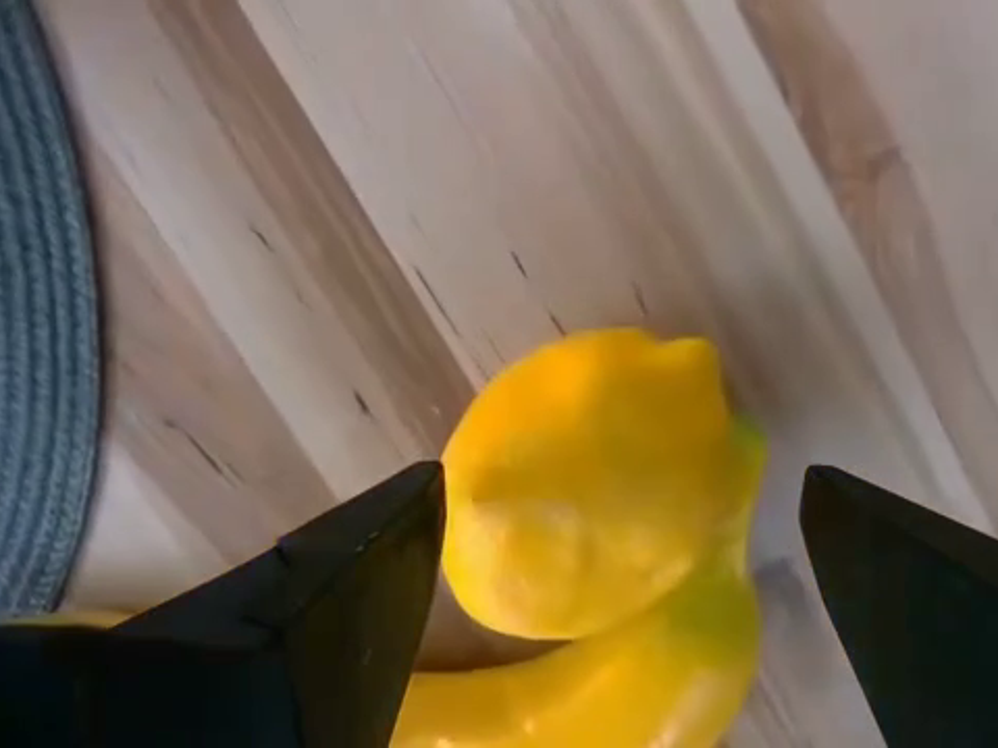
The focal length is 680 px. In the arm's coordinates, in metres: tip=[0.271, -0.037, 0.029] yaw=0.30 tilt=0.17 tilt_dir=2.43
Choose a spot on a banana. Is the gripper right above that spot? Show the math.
Banana: pixel (593, 676)
Going straight down, the gripper lands at: (638, 488)
Error right in the picture: about -0.009 m
Error up in the picture: about -0.046 m
Picture right, in the arm's axes = (cos(yaw), sin(yaw)) = (cos(0.30), sin(0.30)) = (0.955, 0.296)
Picture up, in the arm's axes = (-sin(yaw), cos(yaw)) = (-0.296, 0.955)
Move = error right * picture right + error up * picture up = -0.009 * (0.955, 0.296) + (-0.046) * (-0.296, 0.955) = (0.005, -0.047) m
New position = tip + move = (0.271, -0.037) + (0.005, -0.047) = (0.276, -0.084) m
Length of the move = sqrt(0.005^2 + (-0.047)^2) = 0.047 m
Lined up (within 0.02 m)? 0.047 >= 0.02, so no
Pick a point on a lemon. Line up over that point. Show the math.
Lemon: pixel (583, 478)
Going straight down, the gripper lands at: (638, 488)
Error right in the picture: about -0.009 m
Error up in the picture: about 0.002 m
Picture right, in the arm's axes = (cos(yaw), sin(yaw)) = (cos(0.30), sin(0.30)) = (0.955, 0.296)
Picture up, in the arm's axes = (-sin(yaw), cos(yaw)) = (-0.296, 0.955)
Move = error right * picture right + error up * picture up = -0.009 * (0.955, 0.296) + 0.002 * (-0.296, 0.955) = (-0.009, -0.001) m
New position = tip + move = (0.271, -0.037) + (-0.009, -0.001) = (0.262, -0.038) m
Length of the move = sqrt((-0.009)^2 + (-0.001)^2) = 0.009 m
Lined up already (within 0.02 m)? 0.009 < 0.02, so yes
